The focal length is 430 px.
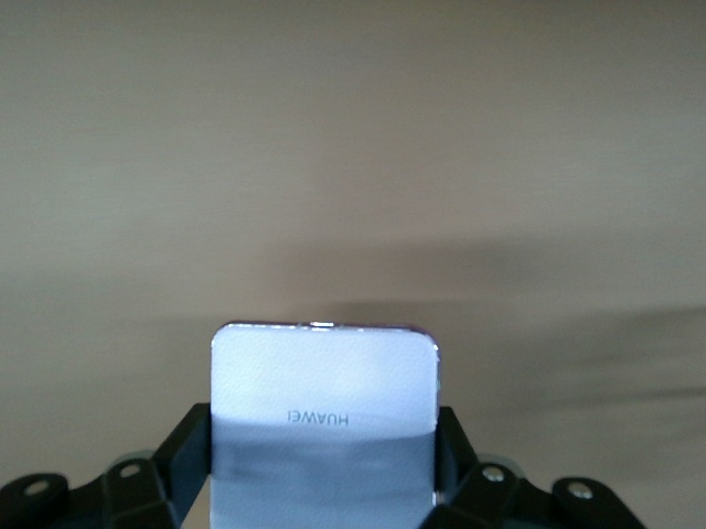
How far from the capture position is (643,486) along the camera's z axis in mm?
245

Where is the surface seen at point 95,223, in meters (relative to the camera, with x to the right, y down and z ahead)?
(-0.135, -0.022, 0.220)

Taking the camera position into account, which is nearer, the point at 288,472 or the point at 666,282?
the point at 288,472

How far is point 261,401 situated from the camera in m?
0.136

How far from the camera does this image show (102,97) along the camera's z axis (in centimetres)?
21.5

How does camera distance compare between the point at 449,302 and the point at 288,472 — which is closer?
the point at 288,472

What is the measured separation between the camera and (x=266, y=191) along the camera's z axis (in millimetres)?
222

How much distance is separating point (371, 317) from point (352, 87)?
4.77 inches

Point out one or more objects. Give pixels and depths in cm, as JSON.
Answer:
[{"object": "phone", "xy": [323, 409], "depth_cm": 13.4}]

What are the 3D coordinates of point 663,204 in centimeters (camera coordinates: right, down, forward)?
(16.9, -3.4, 23.2)

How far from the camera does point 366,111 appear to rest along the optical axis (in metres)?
0.221

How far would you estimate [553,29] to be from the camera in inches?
8.72

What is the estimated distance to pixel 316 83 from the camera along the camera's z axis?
21.9 cm

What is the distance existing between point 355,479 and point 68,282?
0.184 metres

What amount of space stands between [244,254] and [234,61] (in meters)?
0.099

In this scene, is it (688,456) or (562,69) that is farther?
(688,456)

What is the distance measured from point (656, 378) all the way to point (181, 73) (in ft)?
1.008

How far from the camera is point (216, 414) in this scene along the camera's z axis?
13.7cm
